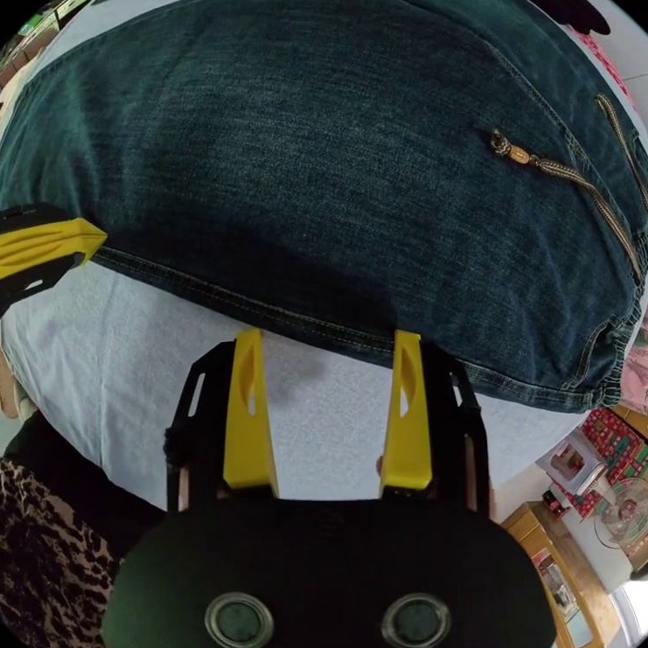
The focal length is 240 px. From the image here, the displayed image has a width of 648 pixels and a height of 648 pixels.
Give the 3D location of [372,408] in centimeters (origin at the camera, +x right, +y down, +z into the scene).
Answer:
(3.8, 6.6, 17.8)

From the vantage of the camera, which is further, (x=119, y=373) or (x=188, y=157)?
(x=119, y=373)

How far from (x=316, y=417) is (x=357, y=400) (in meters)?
0.036

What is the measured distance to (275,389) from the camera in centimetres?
17.5

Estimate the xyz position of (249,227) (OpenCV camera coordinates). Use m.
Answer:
(-0.046, -0.060, 0.142)

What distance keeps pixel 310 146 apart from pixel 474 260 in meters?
0.127

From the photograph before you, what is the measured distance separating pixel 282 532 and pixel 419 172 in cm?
18.1

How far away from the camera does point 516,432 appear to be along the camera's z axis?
0.185m

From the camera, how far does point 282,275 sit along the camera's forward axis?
0.149m

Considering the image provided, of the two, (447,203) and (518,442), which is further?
(518,442)

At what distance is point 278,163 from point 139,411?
0.793ft

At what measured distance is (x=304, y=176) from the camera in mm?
133

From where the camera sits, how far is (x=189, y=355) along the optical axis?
6.64 inches

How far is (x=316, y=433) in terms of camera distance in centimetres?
18.5

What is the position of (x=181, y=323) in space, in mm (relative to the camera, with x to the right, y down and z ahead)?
(-106, -2, 162)

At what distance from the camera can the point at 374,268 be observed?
0.147 metres

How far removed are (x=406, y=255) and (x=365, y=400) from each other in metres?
0.108

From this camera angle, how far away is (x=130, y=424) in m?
0.190

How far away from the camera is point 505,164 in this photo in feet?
0.405

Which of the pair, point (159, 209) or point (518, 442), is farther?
point (518, 442)

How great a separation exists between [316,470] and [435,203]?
23.3cm
